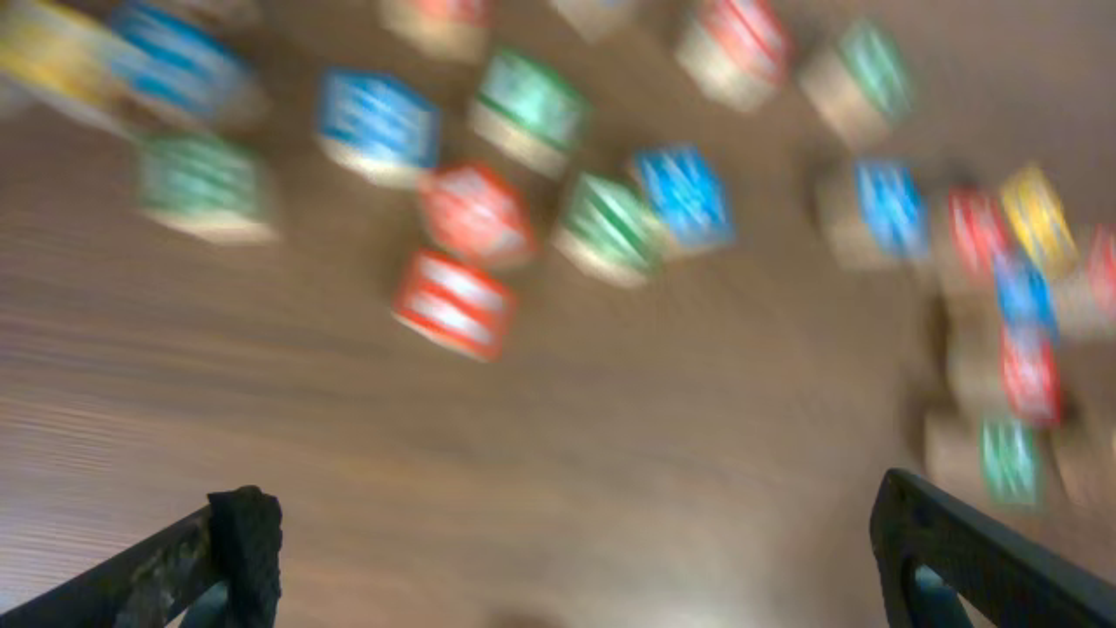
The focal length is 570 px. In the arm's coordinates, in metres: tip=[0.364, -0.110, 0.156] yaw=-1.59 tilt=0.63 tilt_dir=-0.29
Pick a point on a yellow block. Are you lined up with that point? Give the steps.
Yellow block: pixel (1033, 203)
Going straight down, the gripper lands at: (485, 443)
Error right in the image ≈ 0.295 m
Error up in the image ≈ 0.129 m
Image right, in the arm's axes = (cos(yaw), sin(yaw)) = (cos(-1.59), sin(-1.59)) = (-0.019, -1.000)
Image up, in the arm's axes = (-sin(yaw), cos(yaw)) = (1.000, -0.019)
Move = error right × image right + error up × image up = 0.295 × (-0.019, -1.000) + 0.129 × (1.000, -0.019) = (0.123, -0.297) m
New position = tip + move = (0.364, -0.110) + (0.123, -0.297) = (0.487, -0.407) m
Length of the move = √(0.123² + (-0.297)²) = 0.321 m
Lined up (within 0.02 m)? 0.321 ≥ 0.02, so no
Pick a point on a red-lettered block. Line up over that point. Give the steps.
Red-lettered block: pixel (478, 225)
Going straight down, the gripper lands at: (485, 443)
Error right in the image ≈ -0.007 m
Error up in the image ≈ 0.092 m
Image right, in the arm's axes = (cos(yaw), sin(yaw)) = (cos(-1.59), sin(-1.59)) = (-0.019, -1.000)
Image up, in the arm's axes = (-sin(yaw), cos(yaw)) = (1.000, -0.019)
Move = error right × image right + error up × image up = -0.007 × (-0.019, -1.000) + 0.092 × (1.000, -0.019) = (0.092, 0.005) m
New position = tip + move = (0.364, -0.110) + (0.092, 0.005) = (0.456, -0.105) m
Length of the move = √(0.092² + 0.005²) = 0.092 m
Lined up before moving (within 0.02 m)? 0.092 ≥ 0.02, so no
